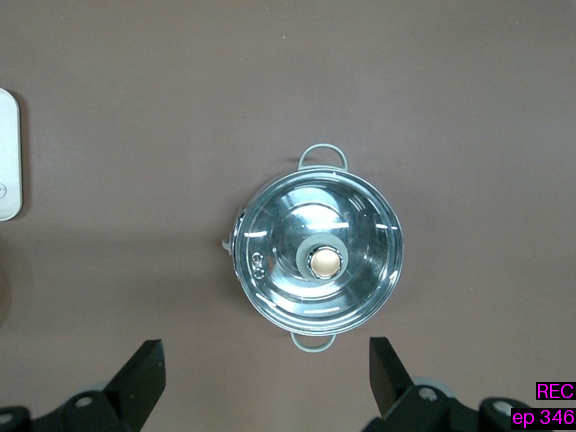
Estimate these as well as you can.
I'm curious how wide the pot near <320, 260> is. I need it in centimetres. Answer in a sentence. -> Edge to edge, the pot near <320, 260> spans 24.0 centimeters.
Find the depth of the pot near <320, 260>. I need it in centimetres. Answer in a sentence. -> Measured from the camera, the pot near <320, 260> is 44.5 centimeters away.
